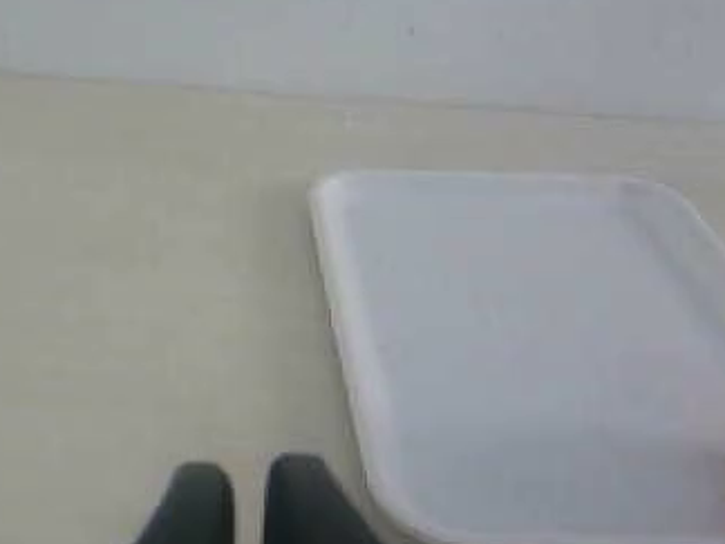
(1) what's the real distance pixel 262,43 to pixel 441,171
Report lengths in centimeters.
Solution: It's about 15.0 centimeters.
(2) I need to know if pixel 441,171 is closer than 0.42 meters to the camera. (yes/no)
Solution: No
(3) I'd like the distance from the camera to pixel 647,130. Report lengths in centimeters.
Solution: 68.7 centimeters from the camera.
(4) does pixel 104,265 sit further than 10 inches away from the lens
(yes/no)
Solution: Yes
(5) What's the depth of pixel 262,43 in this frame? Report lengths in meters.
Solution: Somewhere near 0.671 meters.
